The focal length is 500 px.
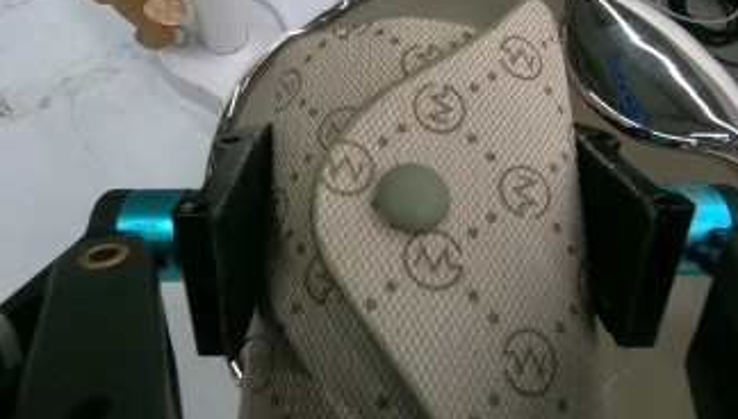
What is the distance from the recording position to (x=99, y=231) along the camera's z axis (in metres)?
0.080

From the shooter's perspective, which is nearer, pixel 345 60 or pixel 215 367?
pixel 345 60

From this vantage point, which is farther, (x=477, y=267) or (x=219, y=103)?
(x=219, y=103)

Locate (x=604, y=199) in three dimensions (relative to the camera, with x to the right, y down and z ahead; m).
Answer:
(0.041, -0.002, 0.085)

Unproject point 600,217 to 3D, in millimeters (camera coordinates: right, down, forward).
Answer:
(41, 1, 87)

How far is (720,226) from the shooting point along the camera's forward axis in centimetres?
7.9

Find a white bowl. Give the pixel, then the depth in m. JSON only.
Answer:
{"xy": [686, 85], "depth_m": 0.091}

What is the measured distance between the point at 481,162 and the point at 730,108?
0.050 metres

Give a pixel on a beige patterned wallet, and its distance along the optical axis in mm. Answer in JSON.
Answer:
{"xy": [436, 256], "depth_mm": 76}

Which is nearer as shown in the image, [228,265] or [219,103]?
[228,265]

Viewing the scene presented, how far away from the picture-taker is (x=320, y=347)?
0.078 m

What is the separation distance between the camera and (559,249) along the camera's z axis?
8.2 cm

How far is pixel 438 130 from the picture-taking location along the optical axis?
0.267 ft

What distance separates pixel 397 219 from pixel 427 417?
0.028 m

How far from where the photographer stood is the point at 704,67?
93mm

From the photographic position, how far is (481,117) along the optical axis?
0.273 feet

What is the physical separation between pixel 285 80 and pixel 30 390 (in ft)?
0.220

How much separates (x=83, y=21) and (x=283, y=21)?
97 millimetres

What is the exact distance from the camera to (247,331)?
0.088 metres
